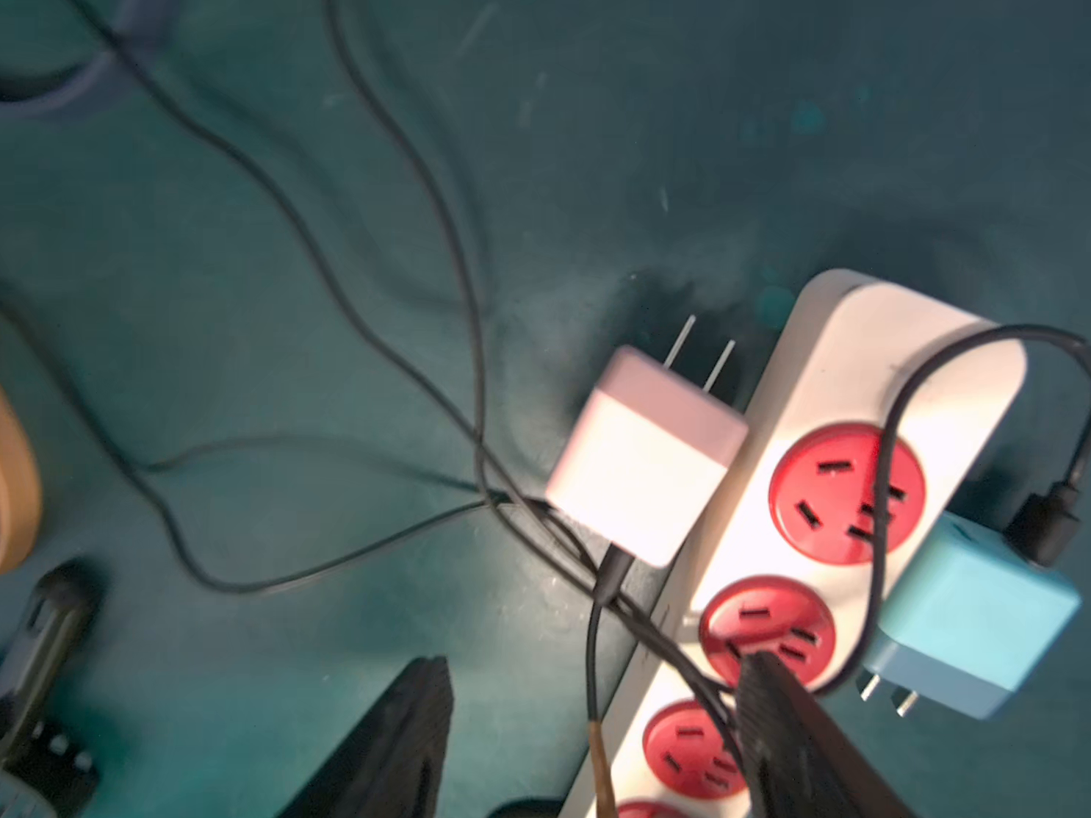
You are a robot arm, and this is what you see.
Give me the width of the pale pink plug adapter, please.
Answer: roughly 3.8 cm
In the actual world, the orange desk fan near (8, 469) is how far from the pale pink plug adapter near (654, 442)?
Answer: roughly 26.3 cm
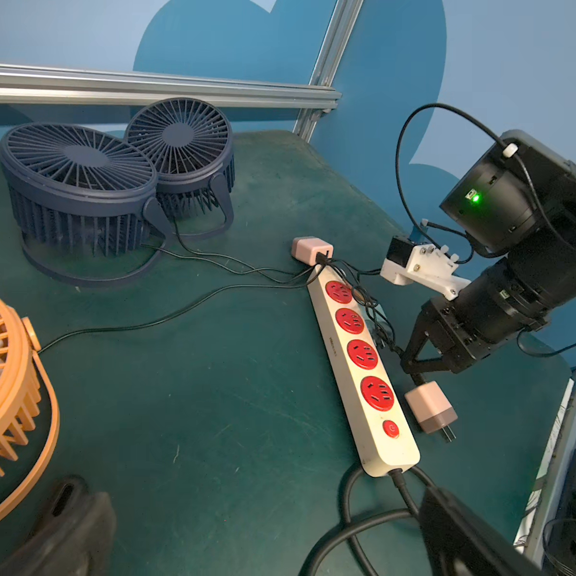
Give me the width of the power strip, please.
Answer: roughly 5.1 cm
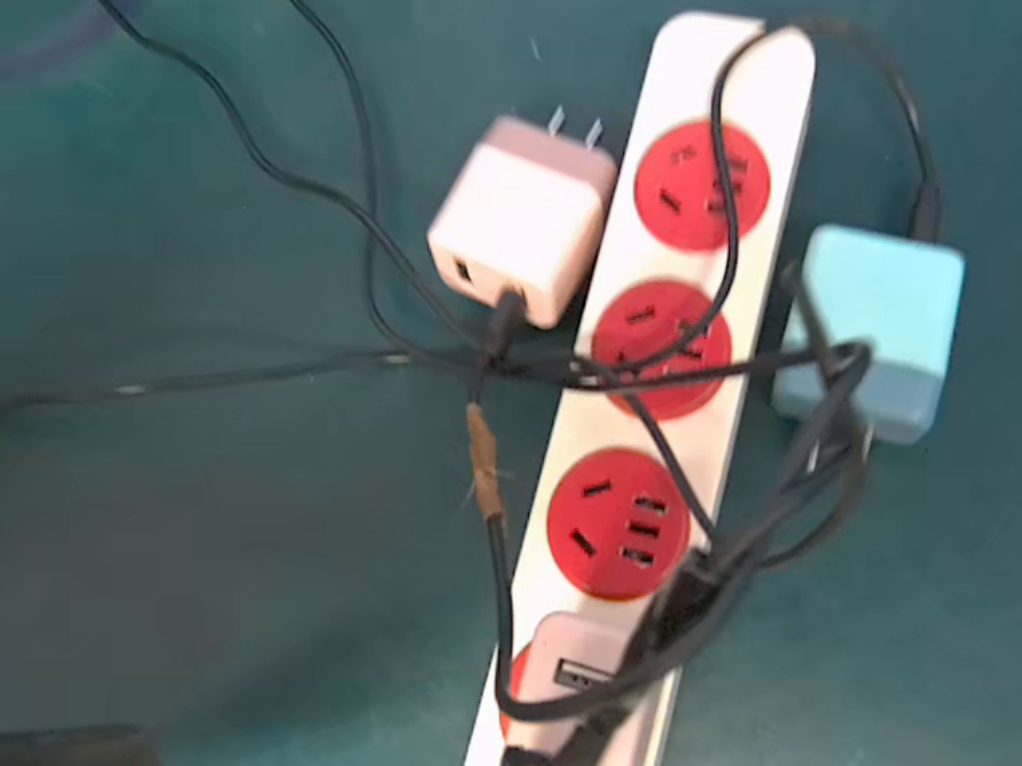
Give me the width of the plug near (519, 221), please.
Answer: roughly 4.7 cm
